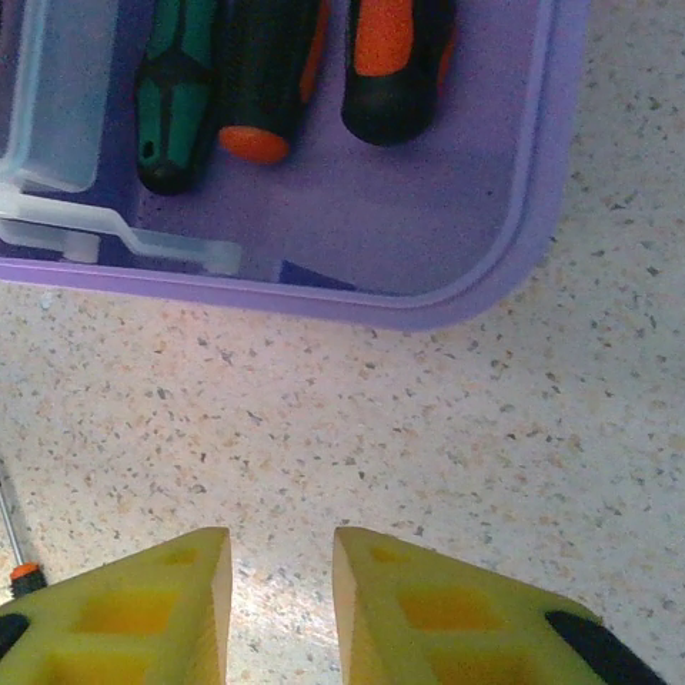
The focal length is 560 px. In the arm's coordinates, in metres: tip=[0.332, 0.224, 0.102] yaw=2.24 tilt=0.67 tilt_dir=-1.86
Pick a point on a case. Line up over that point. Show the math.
Case: at (485, 286)
Going straight down, the gripper lands at: (400, 476)
Error right in the image ≈ 0.033 m
Error up in the image ≈ 0.044 m
Image right, in the arm's axes = (cos(yaw), sin(yaw)) = (cos(2.24), sin(2.24)) = (-0.620, 0.784)
Image up, in the arm's axes = (-sin(yaw), cos(yaw)) = (-0.784, -0.620)
Move = error right * image right + error up * image up = 0.033 * (-0.620, 0.784) + 0.044 * (-0.784, -0.620) = (-0.055, -0.001) m
Goal = tip + move = (0.332, 0.224) + (-0.055, -0.001) = (0.277, 0.223) m
Distance to move = sqrt((-0.055)^2 + (-0.001)^2) = 0.055 m
Lined up before moving (within 0.02 m)? 0.055 >= 0.02, so no
